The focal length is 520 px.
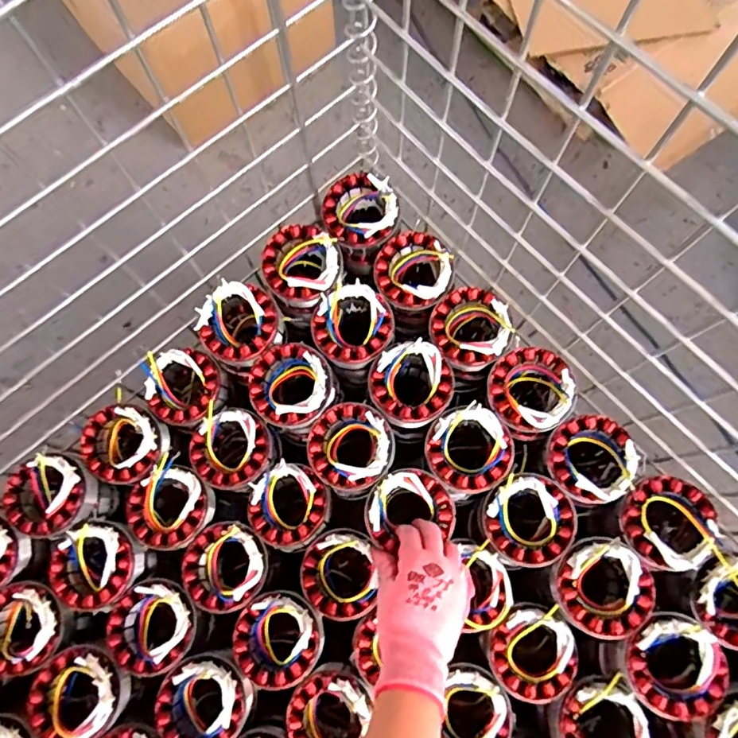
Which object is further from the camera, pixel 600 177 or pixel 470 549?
pixel 600 177

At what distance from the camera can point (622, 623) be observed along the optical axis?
0.48m

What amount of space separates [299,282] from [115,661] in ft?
1.38

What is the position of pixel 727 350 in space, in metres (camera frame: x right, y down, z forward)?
(0.699, -0.036, 1.015)

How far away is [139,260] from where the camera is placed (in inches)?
17.81

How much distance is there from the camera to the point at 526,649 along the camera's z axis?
58.9 centimetres

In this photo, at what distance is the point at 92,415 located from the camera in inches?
22.58

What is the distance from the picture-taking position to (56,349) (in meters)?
0.46

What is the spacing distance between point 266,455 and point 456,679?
0.29 metres

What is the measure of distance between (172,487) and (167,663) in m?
0.18

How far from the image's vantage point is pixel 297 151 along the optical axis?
19.52 inches

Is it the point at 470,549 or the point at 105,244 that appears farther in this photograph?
the point at 470,549

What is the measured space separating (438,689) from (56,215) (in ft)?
1.47

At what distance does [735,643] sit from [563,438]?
239 millimetres

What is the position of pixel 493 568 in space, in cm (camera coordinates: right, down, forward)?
(12.7, 20.4, 53.3)

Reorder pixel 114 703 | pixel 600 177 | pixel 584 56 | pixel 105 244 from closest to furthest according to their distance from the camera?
pixel 105 244, pixel 114 703, pixel 584 56, pixel 600 177

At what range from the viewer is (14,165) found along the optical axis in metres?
0.32

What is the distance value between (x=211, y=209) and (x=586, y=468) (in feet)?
1.62

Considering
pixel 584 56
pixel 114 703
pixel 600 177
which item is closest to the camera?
pixel 114 703

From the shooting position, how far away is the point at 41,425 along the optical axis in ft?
1.73

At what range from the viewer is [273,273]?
566 mm

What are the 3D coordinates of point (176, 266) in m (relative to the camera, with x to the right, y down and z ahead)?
(-0.182, -0.097, 0.493)
